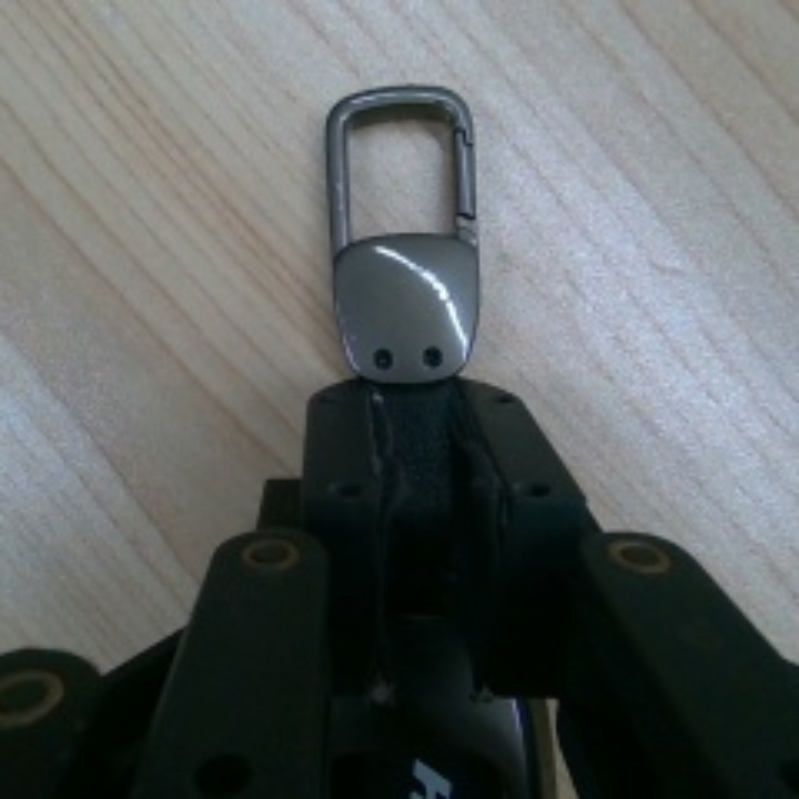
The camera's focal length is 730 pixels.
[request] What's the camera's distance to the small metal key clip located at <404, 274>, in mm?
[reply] 85
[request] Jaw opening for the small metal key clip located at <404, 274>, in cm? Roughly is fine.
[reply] 2
